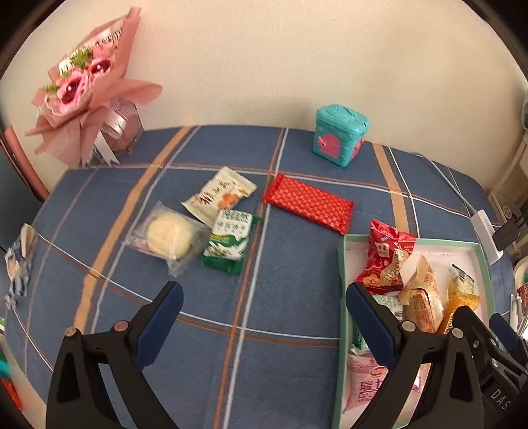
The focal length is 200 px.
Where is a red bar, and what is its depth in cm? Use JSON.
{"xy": [308, 203], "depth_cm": 26.4}
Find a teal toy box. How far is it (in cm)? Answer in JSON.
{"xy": [340, 139], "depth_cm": 28.4}
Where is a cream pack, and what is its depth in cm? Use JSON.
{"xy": [219, 195], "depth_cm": 26.6}
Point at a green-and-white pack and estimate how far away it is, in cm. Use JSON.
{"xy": [229, 240], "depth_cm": 22.0}
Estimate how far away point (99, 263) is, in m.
0.229
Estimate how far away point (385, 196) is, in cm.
28.0
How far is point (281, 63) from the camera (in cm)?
28.3
